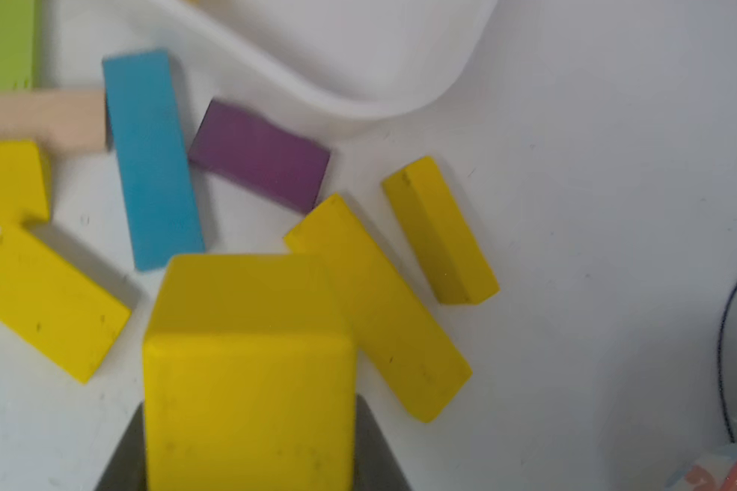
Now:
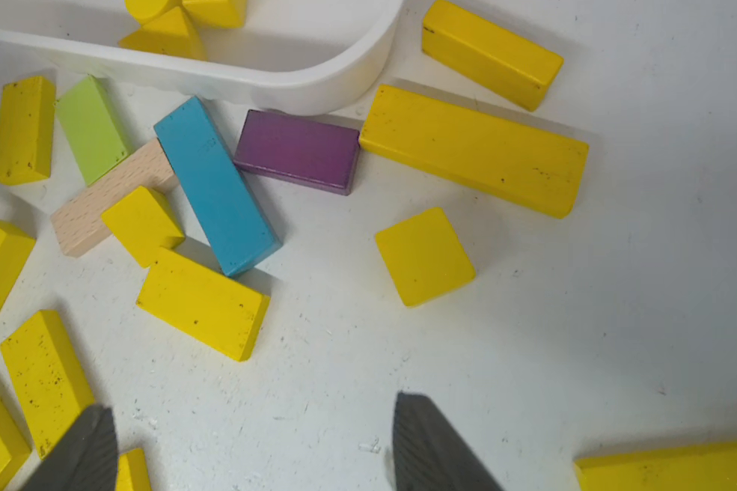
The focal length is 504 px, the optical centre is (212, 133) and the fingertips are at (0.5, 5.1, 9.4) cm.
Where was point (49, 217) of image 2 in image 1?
out of view
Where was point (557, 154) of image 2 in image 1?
[444, 363]
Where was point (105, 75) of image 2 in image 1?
out of view
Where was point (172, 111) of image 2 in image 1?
[131, 55]
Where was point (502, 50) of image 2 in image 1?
[453, 236]
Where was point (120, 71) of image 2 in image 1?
out of view
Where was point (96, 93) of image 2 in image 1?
out of view
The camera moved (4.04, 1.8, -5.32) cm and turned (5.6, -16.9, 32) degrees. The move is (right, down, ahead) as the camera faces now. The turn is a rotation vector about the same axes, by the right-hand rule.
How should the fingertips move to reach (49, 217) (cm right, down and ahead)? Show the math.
Same point in image 1: out of view, so can't triangulate
Depth by eye ≈ 28.5 cm
Right of the camera ≈ -9.3 cm
Down from the camera ≈ 4.5 cm
Offset = (right, down, depth) − fingertips = (-9.3, 4.5, 28.5) − (0.5, 5.1, 9.4) = (-9.8, -0.6, 19.1) cm
If I closed now, would that point be between the fingertips? no
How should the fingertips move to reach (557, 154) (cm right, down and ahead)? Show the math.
Same point in image 1: (444, 363)
Lens distortion: small
Corrected for the turn = (444, 363) rotated by (-5.6, 16.9, -32) degrees = (811, 233)
Disparity in x = 811 − 557 = 254 px
Pixels from centre = 811 − 212 = 599 px
Depth = (focal length × move right − pixels from centre × move ahead) / disparity = (504 × 4.04 − 599 × (-5.32)) / 254 = (2036.16 − (-3186.68)) / 254 = 5222.84 / 254 = 20.6 cm
Right of the camera = (x − centre x) × depth / focal length = (557 − 212) × 20.6 / 504 = 14.1 cm
Down from the camera = (y − centre y) × depth / focal length = (154 − 133) × 20.6 / 504 = 0.9 cm
Offset = (right, down, depth) − fingertips = (14.1, 0.9, 20.6) − (0.5, 5.1, 9.4) = (13.6, -4.2, 11.2) cm
If I closed now, would that point be between the fingertips? no
